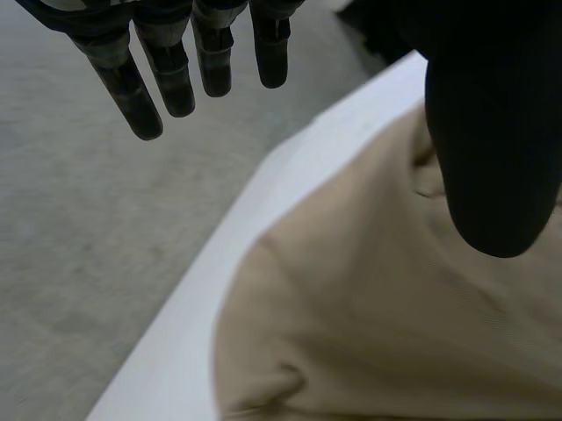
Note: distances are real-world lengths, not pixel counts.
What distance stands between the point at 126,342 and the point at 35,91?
46.5 centimetres

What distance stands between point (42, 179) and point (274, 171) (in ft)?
1.410

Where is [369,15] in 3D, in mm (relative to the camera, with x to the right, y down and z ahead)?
(413, -938, 1616)

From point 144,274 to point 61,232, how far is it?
5.99 inches

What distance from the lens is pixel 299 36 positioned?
1285 mm

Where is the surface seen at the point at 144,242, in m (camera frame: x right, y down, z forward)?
(-0.260, 0.055, 0.651)

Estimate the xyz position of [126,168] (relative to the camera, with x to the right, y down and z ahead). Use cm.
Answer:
(-30.4, -8.7, 66.9)

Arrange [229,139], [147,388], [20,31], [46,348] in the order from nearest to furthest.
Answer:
[147,388], [46,348], [20,31], [229,139]

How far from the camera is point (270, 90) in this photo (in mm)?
1066

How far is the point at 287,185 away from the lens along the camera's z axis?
24.31 inches

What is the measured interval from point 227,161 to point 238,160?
3.6 cm

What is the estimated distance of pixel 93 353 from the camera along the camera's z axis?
540mm

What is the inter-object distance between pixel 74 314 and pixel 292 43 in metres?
1.104

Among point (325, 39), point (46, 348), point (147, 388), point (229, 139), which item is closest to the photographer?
point (147, 388)

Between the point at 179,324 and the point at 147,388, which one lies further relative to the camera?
the point at 179,324

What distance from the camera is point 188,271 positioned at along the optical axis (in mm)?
682

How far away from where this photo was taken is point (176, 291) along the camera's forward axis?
0.636 meters

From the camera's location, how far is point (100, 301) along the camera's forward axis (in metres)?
0.570

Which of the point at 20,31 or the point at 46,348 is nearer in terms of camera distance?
the point at 46,348

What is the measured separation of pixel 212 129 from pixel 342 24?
108.9 cm

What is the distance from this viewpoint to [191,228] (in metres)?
0.730

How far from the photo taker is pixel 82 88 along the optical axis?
0.659 m

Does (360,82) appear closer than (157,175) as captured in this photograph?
No
